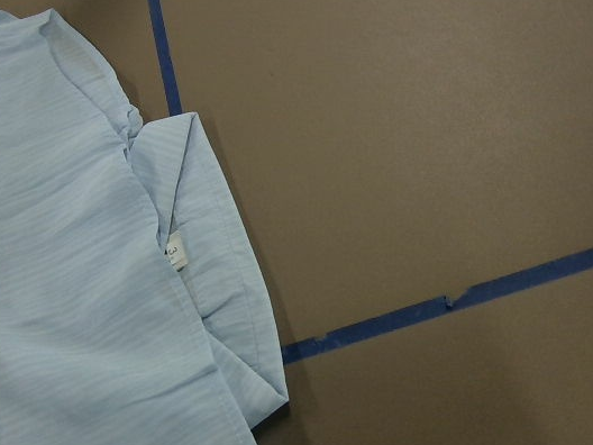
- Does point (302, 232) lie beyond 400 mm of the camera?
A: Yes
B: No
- B
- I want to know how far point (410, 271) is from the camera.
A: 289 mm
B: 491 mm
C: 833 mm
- A
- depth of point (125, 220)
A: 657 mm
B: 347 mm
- B
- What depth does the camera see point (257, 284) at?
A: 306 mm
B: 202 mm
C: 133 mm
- A
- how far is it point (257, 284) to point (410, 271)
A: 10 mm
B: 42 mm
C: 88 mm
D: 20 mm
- C
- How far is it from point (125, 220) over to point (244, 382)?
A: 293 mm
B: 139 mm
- B
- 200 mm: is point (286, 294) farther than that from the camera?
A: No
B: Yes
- B
